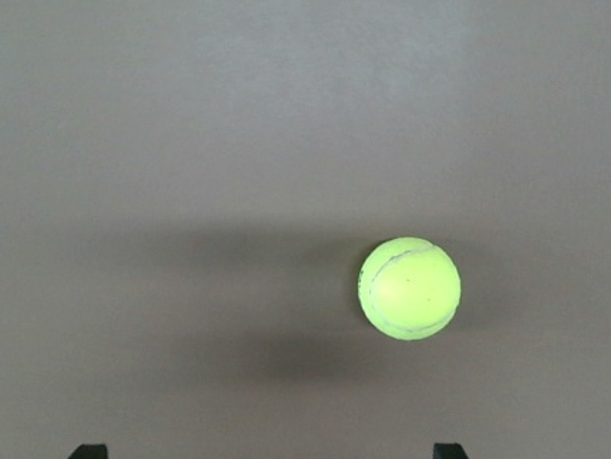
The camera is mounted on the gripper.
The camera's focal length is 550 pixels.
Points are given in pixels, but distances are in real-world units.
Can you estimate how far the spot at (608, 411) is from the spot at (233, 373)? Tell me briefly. Estimated: 28.9 cm.
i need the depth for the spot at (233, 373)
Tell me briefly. The depth is 41.0 cm.
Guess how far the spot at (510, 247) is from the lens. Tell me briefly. Somewhere near 39.6 cm.
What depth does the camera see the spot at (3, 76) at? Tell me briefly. I'd say 37.3 cm.
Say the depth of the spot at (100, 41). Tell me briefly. It's 37.0 cm away.
